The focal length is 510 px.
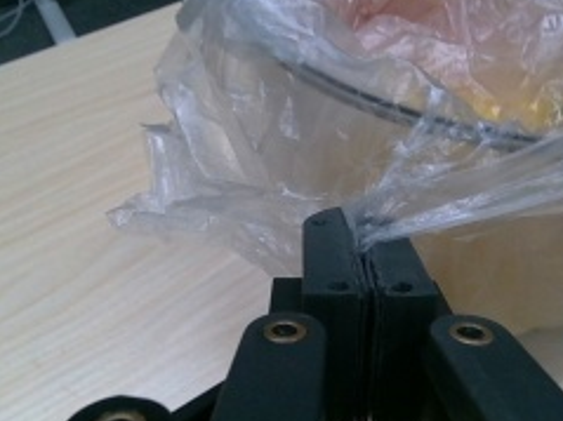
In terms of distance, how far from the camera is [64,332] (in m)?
0.251

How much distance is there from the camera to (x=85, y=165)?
33.2cm

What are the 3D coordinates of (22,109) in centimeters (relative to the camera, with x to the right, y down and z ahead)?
(-18.7, -7.3, 37.9)

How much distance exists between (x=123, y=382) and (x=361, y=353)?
0.583 ft

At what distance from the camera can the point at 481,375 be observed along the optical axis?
62 millimetres

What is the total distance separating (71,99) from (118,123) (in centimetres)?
5.2

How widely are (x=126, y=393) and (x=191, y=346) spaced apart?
35 mm

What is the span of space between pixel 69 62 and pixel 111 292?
23.7cm

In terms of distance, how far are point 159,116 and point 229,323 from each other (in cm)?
17.6

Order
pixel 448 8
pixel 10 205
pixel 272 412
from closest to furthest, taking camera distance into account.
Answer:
pixel 272 412
pixel 448 8
pixel 10 205

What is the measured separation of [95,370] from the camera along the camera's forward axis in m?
0.236

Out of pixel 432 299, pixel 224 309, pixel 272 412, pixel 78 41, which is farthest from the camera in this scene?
pixel 78 41

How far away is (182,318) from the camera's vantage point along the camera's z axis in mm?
250

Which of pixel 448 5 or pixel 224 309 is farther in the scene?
pixel 224 309

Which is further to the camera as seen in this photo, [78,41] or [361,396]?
[78,41]

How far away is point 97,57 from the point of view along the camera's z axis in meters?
0.418

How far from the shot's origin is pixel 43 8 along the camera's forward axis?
1748 millimetres

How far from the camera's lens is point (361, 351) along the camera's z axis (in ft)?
0.276

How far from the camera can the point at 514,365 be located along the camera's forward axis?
0.064m

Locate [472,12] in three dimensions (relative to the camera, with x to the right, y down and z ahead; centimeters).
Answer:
(7.0, -7.2, 18.5)

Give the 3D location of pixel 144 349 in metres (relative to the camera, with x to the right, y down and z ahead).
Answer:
(-0.064, 0.066, 0.241)

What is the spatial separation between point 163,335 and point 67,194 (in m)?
0.124
